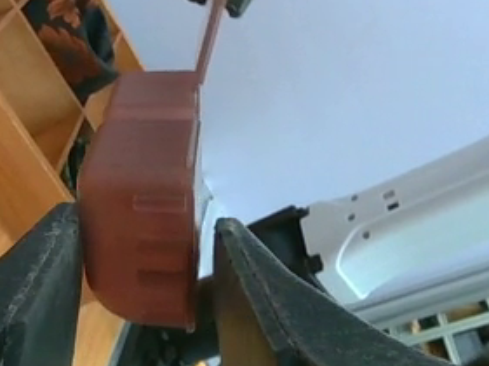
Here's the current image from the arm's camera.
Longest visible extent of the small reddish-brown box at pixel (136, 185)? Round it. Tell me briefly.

About 2 inches, I think.

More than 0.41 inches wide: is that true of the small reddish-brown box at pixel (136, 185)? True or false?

true

